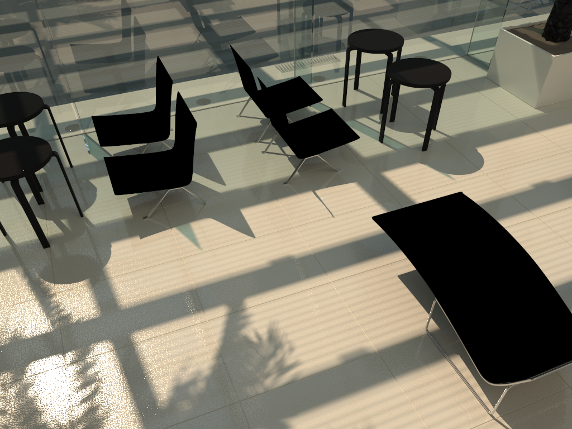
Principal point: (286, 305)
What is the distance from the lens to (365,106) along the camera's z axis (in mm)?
6394

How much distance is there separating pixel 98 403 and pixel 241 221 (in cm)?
224

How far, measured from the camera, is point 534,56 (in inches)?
239

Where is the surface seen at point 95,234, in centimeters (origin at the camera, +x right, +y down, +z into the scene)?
(-186, -69, 476)

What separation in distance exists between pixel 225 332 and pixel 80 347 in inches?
45.0

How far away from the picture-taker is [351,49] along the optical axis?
5.86 m

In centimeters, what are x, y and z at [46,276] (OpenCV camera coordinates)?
(-216, -26, 439)

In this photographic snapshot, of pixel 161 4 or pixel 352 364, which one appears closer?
pixel 352 364

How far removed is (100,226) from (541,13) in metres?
7.23

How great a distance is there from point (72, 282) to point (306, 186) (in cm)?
254

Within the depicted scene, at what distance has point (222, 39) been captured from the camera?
588 centimetres

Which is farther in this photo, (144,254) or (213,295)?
(144,254)

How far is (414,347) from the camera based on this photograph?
3.81 metres

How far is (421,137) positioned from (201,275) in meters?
3.32

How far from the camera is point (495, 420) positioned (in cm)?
339

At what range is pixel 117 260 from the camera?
451 centimetres

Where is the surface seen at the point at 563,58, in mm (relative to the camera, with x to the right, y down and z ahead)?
(3346, -2977, 5875)

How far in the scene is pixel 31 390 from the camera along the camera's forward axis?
360 cm

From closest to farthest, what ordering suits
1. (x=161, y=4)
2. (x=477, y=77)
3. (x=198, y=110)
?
(x=161, y=4) < (x=198, y=110) < (x=477, y=77)

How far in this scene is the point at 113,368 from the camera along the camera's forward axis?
3718 mm

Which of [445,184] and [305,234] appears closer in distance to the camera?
[305,234]

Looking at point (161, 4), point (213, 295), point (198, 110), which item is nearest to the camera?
point (213, 295)

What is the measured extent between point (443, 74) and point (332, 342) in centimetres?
338
